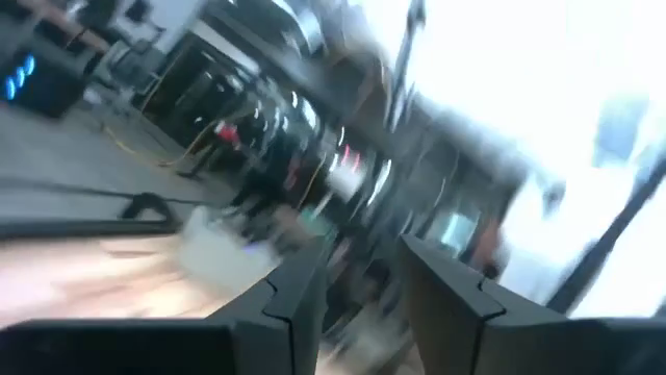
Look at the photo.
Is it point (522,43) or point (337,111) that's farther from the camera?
Point (337,111).
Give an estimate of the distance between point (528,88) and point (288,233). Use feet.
About 6.8 ft.
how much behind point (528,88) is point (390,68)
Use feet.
About 1.8 ft.
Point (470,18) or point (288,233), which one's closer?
Point (288,233).
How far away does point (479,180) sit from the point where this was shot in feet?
About 8.8 ft.
